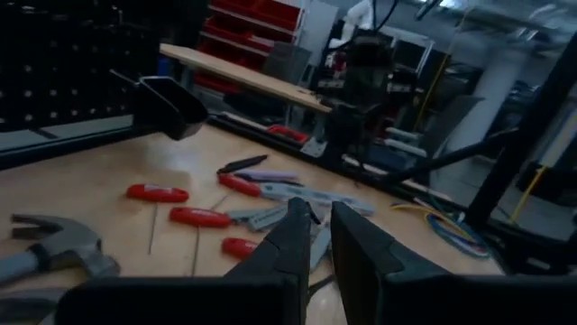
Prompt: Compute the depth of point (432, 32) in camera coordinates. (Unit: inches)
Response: ~170.9 in.

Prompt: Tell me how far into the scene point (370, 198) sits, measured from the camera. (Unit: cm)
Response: ~65.3 cm.

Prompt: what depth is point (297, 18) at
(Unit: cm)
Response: ~340.5 cm.

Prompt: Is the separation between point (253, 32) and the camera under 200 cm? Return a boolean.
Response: False

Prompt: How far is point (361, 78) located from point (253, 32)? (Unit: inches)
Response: ~133.6 in.

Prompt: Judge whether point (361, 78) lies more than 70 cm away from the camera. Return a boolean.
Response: False

